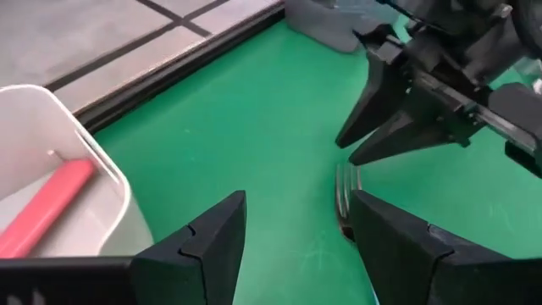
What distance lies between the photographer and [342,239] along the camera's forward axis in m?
0.223

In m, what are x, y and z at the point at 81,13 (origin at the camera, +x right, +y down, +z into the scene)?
(-1.329, -0.976, 1.876)

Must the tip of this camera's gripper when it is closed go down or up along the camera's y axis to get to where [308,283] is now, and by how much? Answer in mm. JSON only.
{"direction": "down", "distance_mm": 76}

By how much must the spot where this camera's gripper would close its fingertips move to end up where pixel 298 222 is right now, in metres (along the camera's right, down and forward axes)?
(0.010, 0.037, 0.119)

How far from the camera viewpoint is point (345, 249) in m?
0.218

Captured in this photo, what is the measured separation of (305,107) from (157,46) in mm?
1730

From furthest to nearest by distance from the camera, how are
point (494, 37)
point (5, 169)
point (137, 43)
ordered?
point (137, 43) → point (5, 169) → point (494, 37)

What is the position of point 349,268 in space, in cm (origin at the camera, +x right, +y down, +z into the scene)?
(5.8, 8.7, 21.0)

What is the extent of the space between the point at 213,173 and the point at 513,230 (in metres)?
0.271

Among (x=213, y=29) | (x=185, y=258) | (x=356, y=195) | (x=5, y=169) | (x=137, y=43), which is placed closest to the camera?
(x=185, y=258)

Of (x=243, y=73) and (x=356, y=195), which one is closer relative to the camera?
(x=356, y=195)

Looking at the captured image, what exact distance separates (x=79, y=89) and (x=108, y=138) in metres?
1.528

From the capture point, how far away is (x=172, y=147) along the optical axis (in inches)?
10.39

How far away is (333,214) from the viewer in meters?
0.235

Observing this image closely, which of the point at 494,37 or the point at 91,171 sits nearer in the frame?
the point at 494,37

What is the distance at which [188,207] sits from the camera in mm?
229

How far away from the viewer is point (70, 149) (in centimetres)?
22.3

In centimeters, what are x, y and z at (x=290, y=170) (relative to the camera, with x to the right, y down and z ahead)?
(1.5, 1.5, 25.9)

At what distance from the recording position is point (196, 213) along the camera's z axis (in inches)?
8.94

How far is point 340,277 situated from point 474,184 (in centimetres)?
16.9

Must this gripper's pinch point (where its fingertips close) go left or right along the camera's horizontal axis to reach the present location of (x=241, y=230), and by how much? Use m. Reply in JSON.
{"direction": "left", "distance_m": 0.021}

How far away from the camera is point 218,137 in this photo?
0.903 ft

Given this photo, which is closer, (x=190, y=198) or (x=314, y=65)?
(x=190, y=198)

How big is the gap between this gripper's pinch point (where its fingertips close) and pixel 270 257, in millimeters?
118

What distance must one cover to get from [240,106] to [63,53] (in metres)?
1.876

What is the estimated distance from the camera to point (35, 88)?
18.1 cm

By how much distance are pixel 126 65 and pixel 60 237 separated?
65.50 inches
